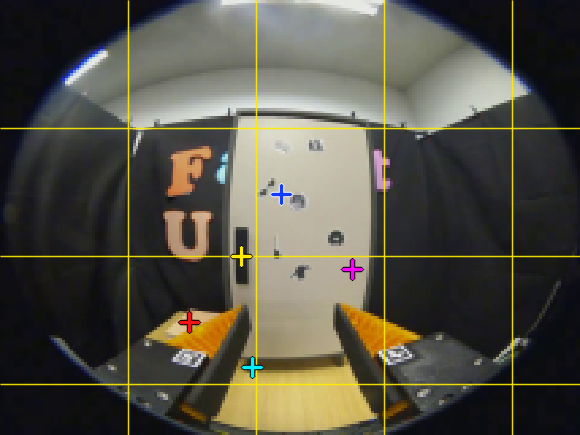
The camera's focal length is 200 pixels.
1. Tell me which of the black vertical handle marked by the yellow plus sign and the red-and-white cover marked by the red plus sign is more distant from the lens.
the red-and-white cover
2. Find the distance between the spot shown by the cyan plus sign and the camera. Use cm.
48.8 centimetres
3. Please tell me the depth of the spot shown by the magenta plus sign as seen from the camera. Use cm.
45.2 centimetres
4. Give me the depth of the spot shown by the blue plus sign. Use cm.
44.6 centimetres
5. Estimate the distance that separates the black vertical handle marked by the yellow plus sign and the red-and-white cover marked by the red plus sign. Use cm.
50.6 centimetres
